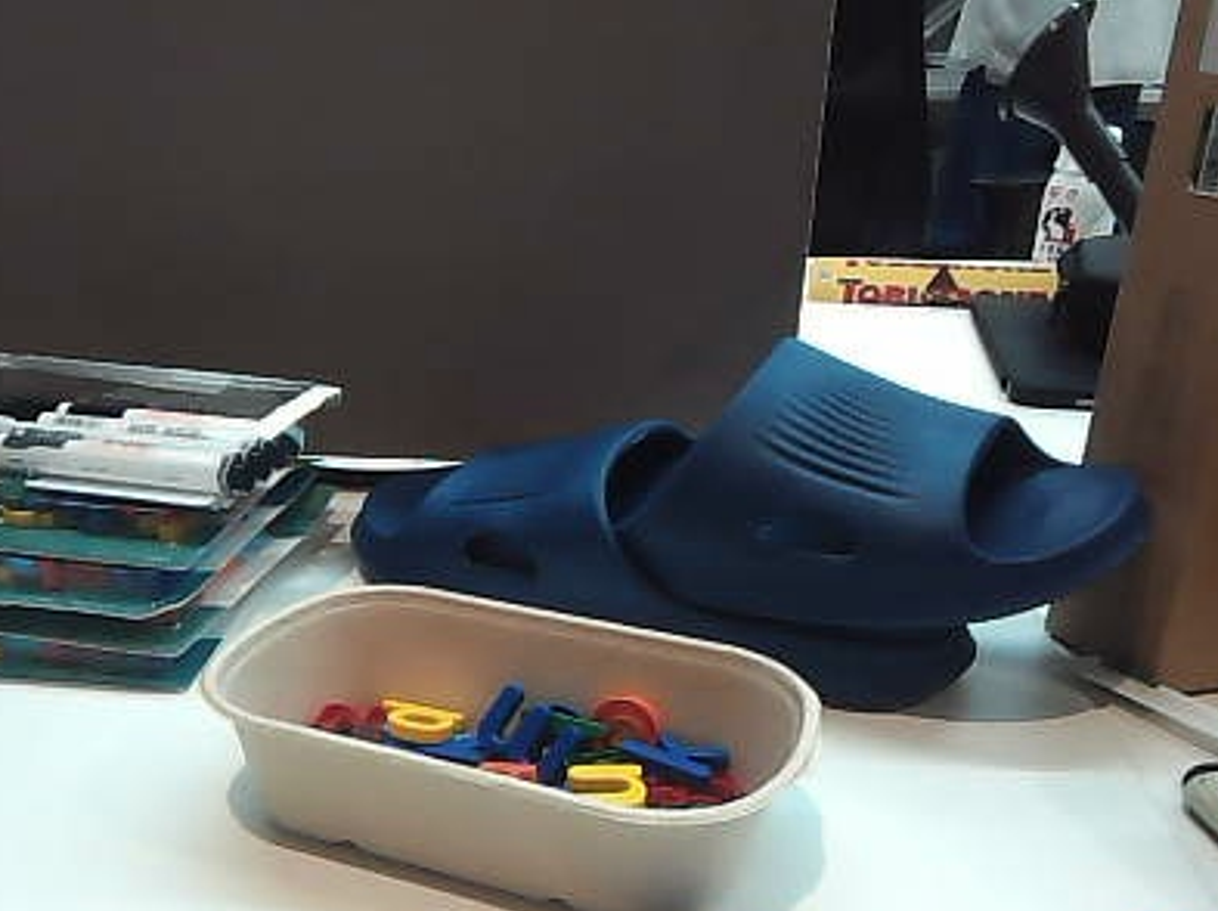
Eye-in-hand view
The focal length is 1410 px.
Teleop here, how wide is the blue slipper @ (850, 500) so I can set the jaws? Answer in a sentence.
To grasp the blue slipper @ (850, 500), the gripper must open about 9.4 cm.

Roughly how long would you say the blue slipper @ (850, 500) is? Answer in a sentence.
The maximum extent of the blue slipper @ (850, 500) is roughly 14.6 cm.

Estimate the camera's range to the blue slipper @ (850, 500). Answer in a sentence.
The distance from the camera to the blue slipper @ (850, 500) comes out to 50.4 cm.

